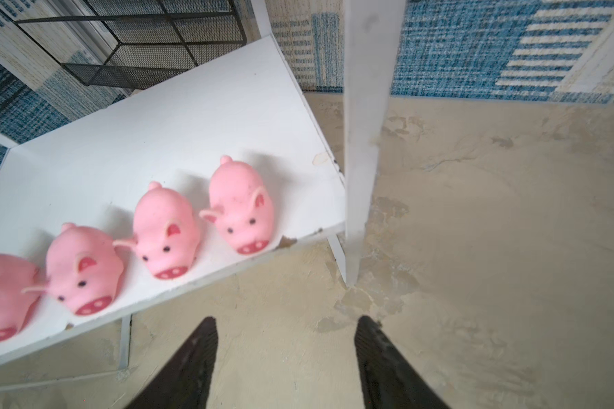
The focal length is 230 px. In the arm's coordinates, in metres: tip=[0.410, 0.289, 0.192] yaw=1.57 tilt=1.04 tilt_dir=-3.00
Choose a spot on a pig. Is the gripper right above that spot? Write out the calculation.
Pig: at (241, 212)
Spot straight below the gripper: (323, 346)
Gap right in the picture: about -0.017 m
Gap up in the picture: about 0.046 m
Picture right, in the arm's axes = (cos(yaw), sin(yaw)) = (cos(1.57), sin(1.57)) = (0.001, 1.000)
Picture up, in the arm's axes = (-sin(yaw), cos(yaw)) = (-1.000, 0.001)
Move = gap right * picture right + gap up * picture up = -0.017 * (0.001, 1.000) + 0.046 * (-1.000, 0.001) = (-0.046, -0.017) m
Target = tip + move = (0.410, 0.289) + (-0.046, -0.017) = (0.364, 0.272) m
Distance to move = sqrt((-0.046)^2 + (-0.017)^2) = 0.049 m
Lined up (within 0.02 m)? 0.049 >= 0.02, so no
